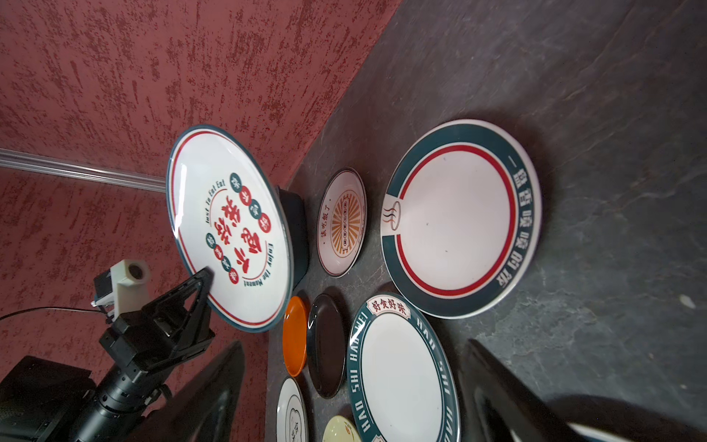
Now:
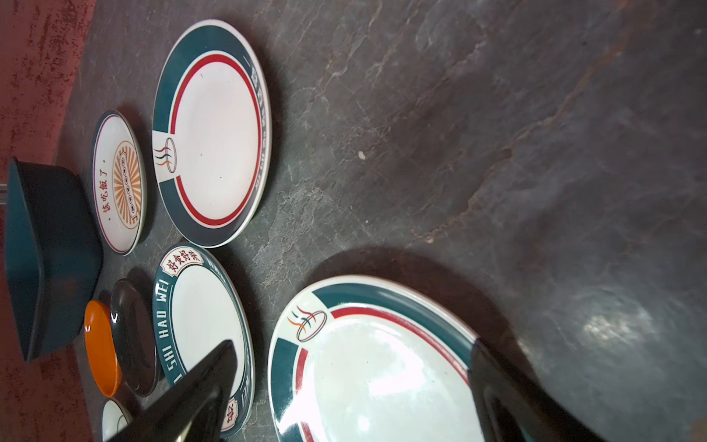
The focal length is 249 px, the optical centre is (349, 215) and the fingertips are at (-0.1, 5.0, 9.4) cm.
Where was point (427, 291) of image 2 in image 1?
out of view
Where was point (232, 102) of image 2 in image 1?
[476, 190]
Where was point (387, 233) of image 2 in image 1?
out of view
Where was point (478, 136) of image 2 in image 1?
out of view
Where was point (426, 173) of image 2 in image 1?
out of view
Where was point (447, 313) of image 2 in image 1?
out of view
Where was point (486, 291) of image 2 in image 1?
out of view
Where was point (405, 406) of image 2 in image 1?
out of view
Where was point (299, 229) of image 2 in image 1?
[545, 340]
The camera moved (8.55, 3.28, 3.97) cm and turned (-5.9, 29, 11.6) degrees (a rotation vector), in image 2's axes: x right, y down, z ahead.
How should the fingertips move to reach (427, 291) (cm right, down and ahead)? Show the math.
Match in image 1: out of view, so can't triangulate
Estimated depth ~ 14.4 cm
Right of the camera ~ 4.6 cm
Down from the camera ~ 4.2 cm
Offset = (right, down, depth) - fingertips = (4.6, 4.2, 14.4) - (-0.1, 5.0, 9.4) = (4.7, -0.8, 5.0) cm
Between the fingers? no
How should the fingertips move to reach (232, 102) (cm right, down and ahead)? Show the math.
Match in image 1: (476, 190)
Lens distortion: small
Corrected for the turn = (476, 190) rotated by (5.9, -29, -11.6) degrees = (333, 157)
Parallax in x = 333 - 232 = 101 px
Pixels from centre = 333 - 349 = -16 px
Depth = (focal length * move right - pixels from centre * move ahead) / parallax = (249 * 8.55 - (-16) * 3.97) / 101 = (2128.95 - (-63.52)) / 101 = 2192.47 / 101 = 21.7 cm
Right of the camera ~ -10.2 cm
Down from the camera ~ -9.2 cm
Offset = (right, down, depth) - fingertips = (-10.2, -9.2, 21.7) - (-0.1, 5.0, 9.4) = (-10.1, -14.2, 12.3) cm
Between the fingers? no
